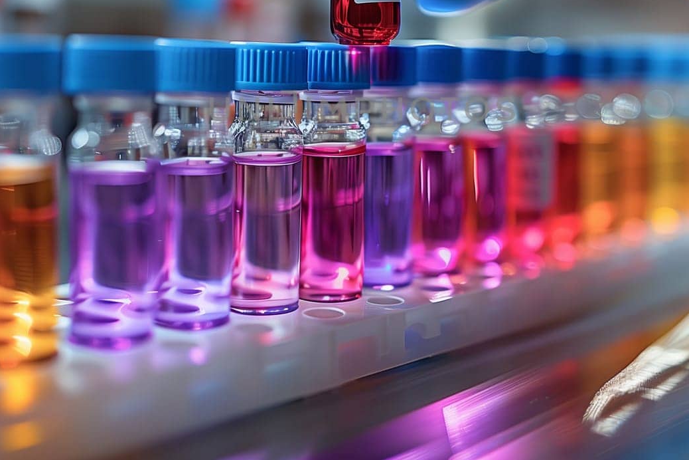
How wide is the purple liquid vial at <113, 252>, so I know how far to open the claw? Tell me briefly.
Around 12 mm across.
